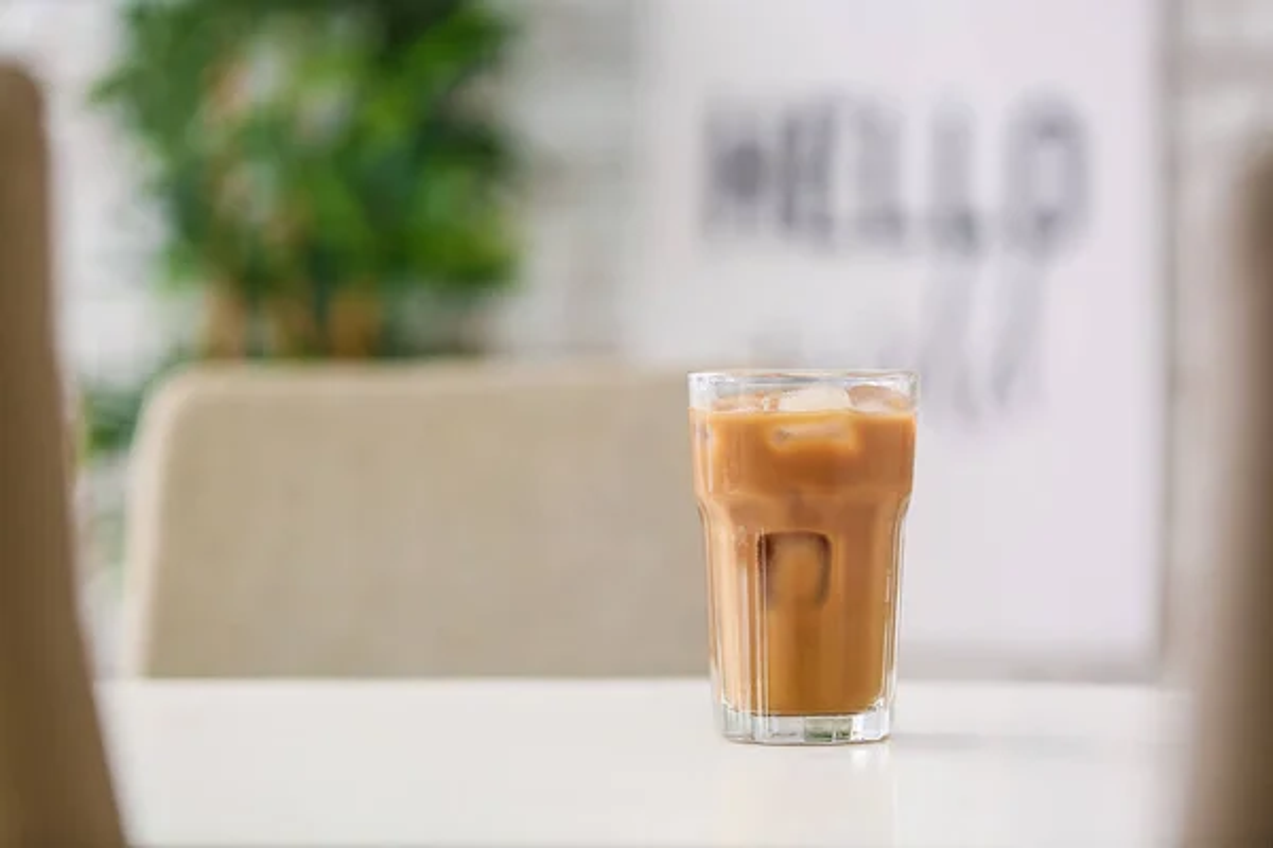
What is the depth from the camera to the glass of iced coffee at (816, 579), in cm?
140.4
